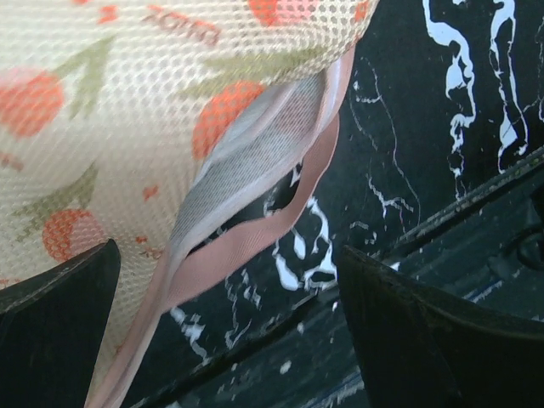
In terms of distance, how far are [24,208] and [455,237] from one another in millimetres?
261

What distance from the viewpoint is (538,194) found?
289mm

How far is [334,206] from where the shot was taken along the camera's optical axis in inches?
8.79

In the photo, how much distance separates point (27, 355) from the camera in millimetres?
77

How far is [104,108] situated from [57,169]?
26 millimetres

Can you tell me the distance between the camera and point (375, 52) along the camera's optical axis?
0.210m

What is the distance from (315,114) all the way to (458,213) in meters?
0.150

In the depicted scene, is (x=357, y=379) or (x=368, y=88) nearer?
(x=368, y=88)

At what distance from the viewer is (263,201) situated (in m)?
0.204

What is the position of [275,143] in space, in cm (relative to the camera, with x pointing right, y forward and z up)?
(0.1, 17.4, 2.8)

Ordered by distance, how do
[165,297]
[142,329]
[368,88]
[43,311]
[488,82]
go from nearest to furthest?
[43,311]
[142,329]
[165,297]
[368,88]
[488,82]

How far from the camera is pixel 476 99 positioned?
0.807ft

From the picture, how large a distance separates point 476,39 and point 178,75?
206mm

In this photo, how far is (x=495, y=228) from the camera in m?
0.282

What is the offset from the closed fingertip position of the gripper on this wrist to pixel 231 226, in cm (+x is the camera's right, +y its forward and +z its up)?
(-0.3, 5.2, 0.8)

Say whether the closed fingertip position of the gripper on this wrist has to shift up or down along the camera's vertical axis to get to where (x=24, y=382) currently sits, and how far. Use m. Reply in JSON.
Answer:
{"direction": "down", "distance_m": 0.020}

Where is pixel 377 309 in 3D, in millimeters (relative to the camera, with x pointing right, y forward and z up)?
(30, 109, -30)

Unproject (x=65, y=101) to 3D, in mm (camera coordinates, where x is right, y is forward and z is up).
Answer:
(-61, 103, 31)

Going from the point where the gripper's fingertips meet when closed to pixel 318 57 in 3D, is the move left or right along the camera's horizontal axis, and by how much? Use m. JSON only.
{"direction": "right", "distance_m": 0.033}

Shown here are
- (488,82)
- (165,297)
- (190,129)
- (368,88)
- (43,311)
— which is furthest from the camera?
(488,82)

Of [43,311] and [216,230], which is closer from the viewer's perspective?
[43,311]

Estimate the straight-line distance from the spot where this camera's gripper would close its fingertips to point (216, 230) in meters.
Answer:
0.050

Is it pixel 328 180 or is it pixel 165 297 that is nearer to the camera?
pixel 165 297

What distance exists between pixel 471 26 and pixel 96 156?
0.752 ft

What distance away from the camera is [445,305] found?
8.8 centimetres

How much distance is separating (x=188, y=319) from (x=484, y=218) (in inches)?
8.54

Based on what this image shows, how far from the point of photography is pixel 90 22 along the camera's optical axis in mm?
101
